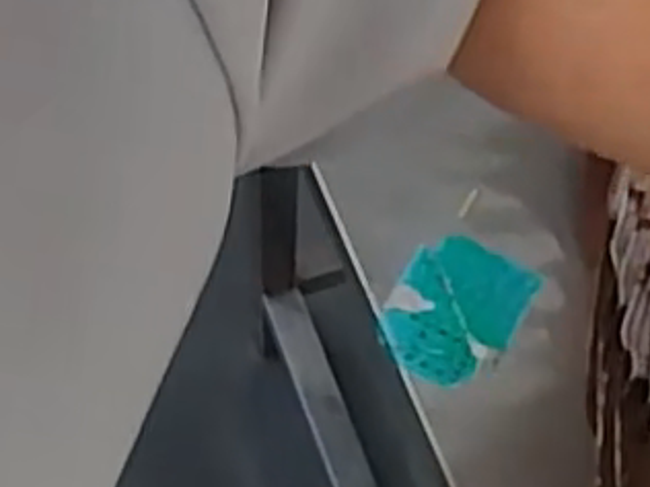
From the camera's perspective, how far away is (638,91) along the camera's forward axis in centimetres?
25.0

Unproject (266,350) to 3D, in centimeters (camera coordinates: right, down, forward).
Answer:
(-5.4, 9.7, 108.4)

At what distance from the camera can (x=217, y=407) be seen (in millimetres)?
1100

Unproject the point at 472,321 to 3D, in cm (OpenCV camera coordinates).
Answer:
(7.3, 3.8, 59.7)

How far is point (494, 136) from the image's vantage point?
68.8 cm

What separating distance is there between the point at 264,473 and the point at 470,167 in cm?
47.9

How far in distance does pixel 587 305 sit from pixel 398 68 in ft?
1.324

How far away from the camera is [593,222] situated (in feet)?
2.261

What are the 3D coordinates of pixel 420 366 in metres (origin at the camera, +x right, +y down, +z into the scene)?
(0.046, 0.060, 0.582)

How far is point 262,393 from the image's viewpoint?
1.084 metres

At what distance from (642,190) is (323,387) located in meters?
0.469

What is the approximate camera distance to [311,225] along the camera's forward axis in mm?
1005

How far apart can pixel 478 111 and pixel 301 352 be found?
1.190ft

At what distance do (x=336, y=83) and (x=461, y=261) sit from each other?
1.251 ft

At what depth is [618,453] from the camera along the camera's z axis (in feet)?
1.827

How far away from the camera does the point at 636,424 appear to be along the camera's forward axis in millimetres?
539

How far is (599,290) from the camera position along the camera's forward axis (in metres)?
0.587
